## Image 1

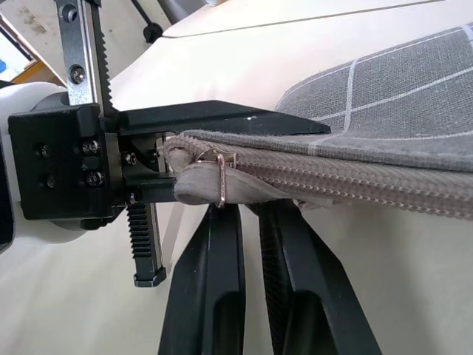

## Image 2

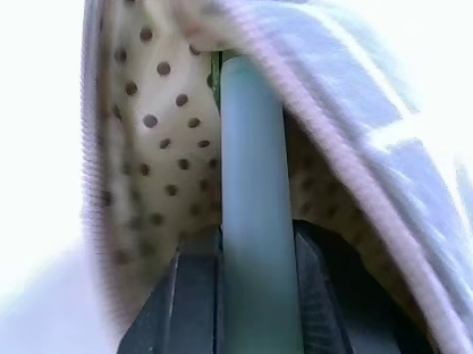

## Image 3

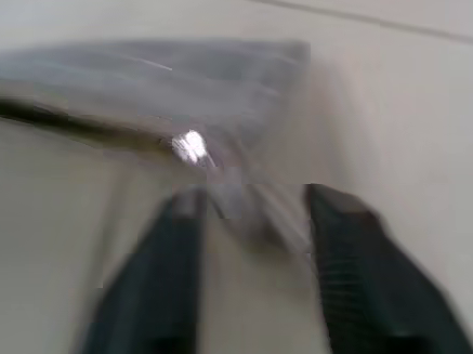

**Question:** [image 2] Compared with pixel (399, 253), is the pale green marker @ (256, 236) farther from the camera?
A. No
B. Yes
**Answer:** B.

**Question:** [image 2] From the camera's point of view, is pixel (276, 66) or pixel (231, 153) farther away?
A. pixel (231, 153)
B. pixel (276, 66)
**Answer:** A.

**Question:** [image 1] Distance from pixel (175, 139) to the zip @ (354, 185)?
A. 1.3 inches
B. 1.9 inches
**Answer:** B.

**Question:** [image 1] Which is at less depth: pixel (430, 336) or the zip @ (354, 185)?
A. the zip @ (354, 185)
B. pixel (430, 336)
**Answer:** A.

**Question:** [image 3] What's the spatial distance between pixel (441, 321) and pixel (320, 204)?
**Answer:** 1.3 inches

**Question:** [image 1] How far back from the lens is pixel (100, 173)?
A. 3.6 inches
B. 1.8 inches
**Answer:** A.

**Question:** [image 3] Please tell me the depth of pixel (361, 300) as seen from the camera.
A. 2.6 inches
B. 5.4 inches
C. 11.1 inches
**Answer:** A.

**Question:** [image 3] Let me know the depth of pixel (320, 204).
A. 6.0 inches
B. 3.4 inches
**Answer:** B.

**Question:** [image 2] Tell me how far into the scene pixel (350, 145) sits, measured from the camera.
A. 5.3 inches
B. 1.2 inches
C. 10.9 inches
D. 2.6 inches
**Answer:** D.

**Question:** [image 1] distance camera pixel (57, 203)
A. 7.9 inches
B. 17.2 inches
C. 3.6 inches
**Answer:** C.

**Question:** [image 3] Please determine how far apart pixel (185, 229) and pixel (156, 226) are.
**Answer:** 0.2 inches

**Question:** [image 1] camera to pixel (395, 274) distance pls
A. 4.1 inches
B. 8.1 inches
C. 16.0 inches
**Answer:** A.

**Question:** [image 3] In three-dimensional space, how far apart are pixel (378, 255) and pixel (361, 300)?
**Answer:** 0.3 inches

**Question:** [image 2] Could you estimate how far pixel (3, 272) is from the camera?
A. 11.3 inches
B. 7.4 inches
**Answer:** B.

